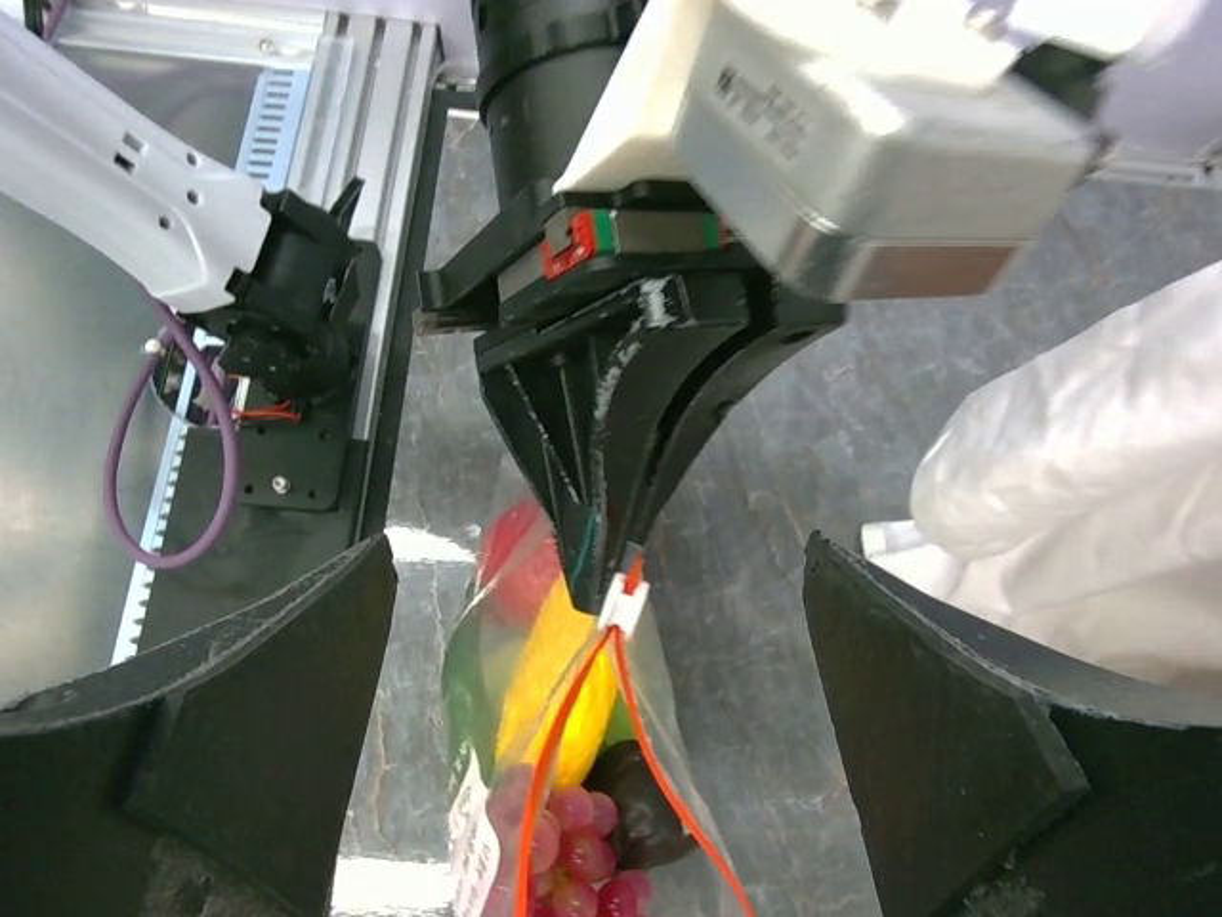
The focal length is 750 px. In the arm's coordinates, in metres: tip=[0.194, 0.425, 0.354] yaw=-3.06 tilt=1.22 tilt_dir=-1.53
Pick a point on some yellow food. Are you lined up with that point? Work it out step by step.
Yellow food: pixel (562, 631)
Going straight down, the gripper lands at: (554, 660)
Gap right in the picture ~ 0.004 m
Gap up in the picture ~ 0.013 m
Picture right, in the arm's axes = (cos(yaw), sin(yaw)) = (cos(-3.06), sin(-3.06)) = (-0.997, -0.082)
Picture up, in the arm's axes = (-sin(yaw), cos(yaw)) = (0.082, -0.997)
Move = gap right * picture right + gap up * picture up = 0.004 * (-0.997, -0.082) + 0.013 * (0.082, -0.997) = (-0.003, -0.013) m
Target = tip + move = (0.194, 0.425) + (-0.003, -0.013) = (0.191, 0.412) m
Distance to move = sqrt((-0.003)**2 + (-0.013)**2) = 0.013 m
Lined up (within 0.02 m)? 0.013 < 0.02, so yes
